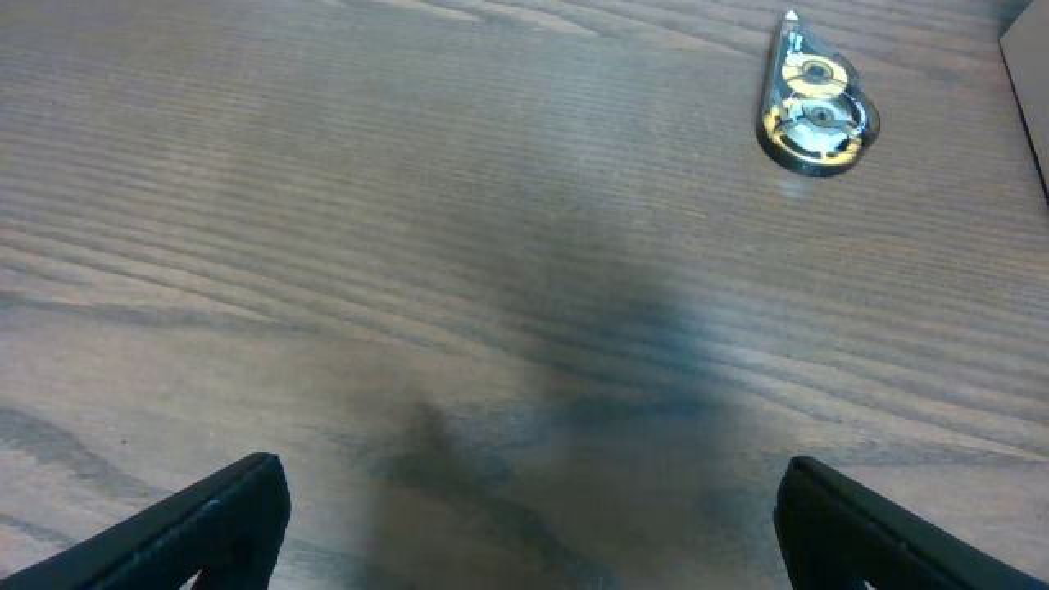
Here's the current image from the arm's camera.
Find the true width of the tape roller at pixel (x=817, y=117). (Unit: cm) 5.6 cm
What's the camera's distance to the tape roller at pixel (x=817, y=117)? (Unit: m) 0.225 m
